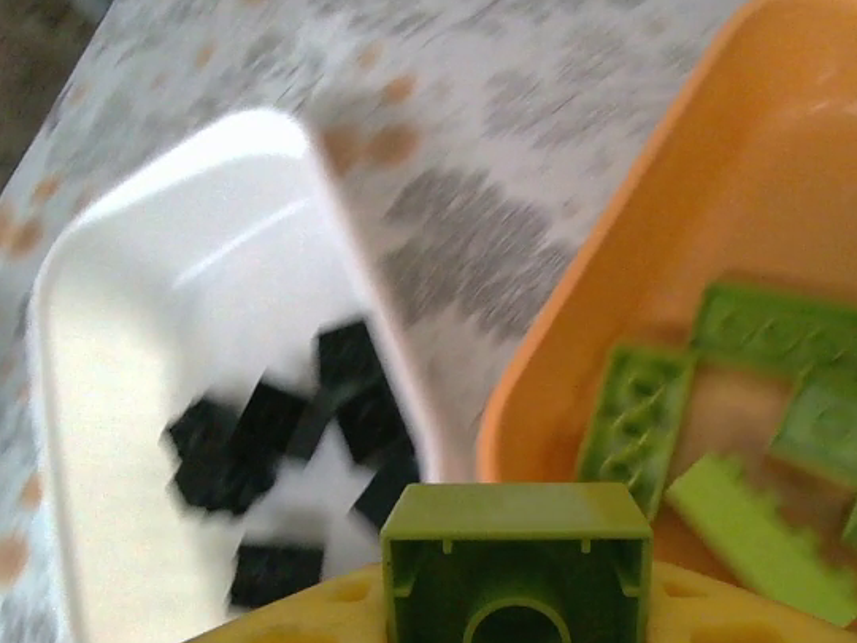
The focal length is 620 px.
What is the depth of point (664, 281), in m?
0.259
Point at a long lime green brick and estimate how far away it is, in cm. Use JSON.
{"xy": [775, 558], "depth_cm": 19.3}
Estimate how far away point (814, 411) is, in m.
0.214
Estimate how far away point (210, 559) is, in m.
0.291
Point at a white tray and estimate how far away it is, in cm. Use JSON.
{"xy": [195, 283], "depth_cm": 35.1}
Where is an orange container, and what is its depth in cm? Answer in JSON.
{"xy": [827, 159], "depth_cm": 25.9}
